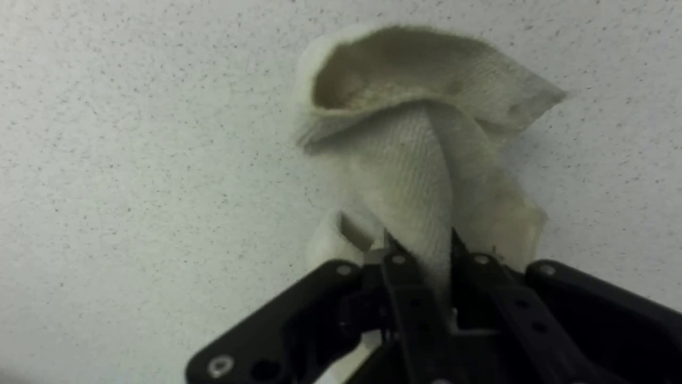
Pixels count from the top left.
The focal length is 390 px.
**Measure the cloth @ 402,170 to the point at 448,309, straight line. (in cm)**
approx. 5.2cm

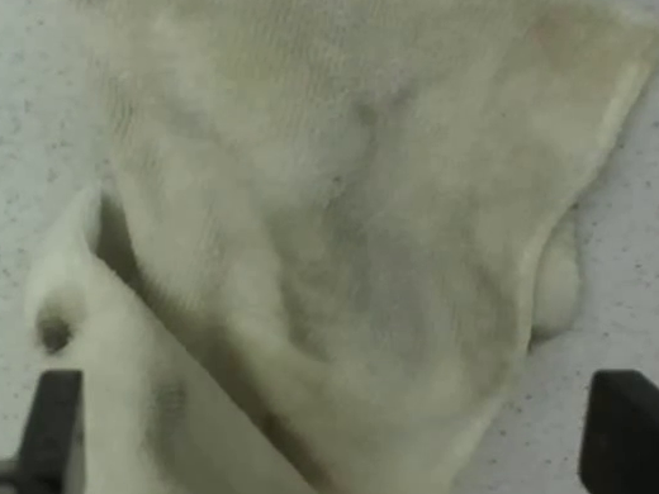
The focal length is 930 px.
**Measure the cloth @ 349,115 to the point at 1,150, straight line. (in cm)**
approx. 9.9cm

